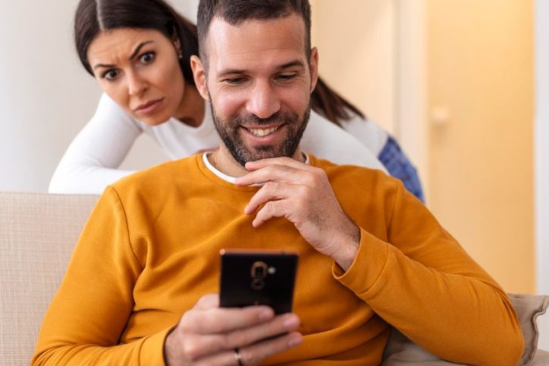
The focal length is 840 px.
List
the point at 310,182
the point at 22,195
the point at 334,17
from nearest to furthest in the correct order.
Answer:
the point at 310,182 → the point at 22,195 → the point at 334,17

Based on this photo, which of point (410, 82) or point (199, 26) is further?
point (410, 82)

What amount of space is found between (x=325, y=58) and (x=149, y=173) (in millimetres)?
2889

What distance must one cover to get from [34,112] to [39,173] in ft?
0.81

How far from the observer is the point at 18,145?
3.35 m

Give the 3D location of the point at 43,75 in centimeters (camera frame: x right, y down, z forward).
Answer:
(-94, -44, 341)

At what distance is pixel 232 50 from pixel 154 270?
0.35 metres

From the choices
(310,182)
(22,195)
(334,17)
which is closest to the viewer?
(310,182)

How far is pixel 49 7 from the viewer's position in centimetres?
342

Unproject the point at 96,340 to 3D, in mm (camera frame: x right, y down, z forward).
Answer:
(-257, 227, 1205)

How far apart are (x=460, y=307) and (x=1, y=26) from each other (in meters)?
2.63

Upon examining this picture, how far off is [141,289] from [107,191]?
0.60 ft

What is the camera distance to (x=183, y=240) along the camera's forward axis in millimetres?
1290

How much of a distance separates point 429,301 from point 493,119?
11.2 ft

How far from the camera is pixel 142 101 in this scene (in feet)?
6.34

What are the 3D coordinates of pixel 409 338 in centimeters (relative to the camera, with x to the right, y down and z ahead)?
(21, 25, 134)

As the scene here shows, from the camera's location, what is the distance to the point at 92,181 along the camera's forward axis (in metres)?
1.93

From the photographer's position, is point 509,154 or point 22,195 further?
point 509,154

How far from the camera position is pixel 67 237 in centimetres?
146

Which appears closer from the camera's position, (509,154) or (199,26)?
(199,26)

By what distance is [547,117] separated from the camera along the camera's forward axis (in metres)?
2.61

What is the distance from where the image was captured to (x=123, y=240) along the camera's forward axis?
126 centimetres

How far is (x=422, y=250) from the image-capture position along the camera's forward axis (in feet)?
4.41
